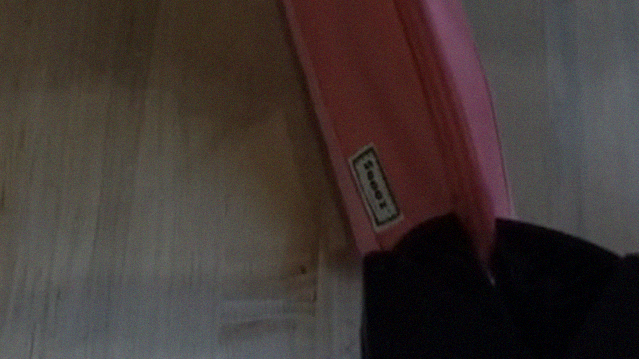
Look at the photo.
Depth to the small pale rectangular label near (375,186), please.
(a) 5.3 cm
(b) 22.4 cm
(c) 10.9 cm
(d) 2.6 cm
(b)
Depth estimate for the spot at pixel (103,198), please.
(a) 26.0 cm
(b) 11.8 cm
(a)
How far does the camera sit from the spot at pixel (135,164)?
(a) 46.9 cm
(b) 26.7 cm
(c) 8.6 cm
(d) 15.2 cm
(b)
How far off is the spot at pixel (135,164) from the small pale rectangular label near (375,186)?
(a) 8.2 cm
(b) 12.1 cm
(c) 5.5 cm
(b)
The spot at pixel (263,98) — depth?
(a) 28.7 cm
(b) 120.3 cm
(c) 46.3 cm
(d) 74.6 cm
(a)
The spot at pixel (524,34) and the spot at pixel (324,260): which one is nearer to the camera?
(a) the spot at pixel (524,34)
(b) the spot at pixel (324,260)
(b)
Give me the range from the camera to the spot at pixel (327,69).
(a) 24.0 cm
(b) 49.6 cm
(a)
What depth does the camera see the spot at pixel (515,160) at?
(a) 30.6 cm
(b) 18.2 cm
(a)
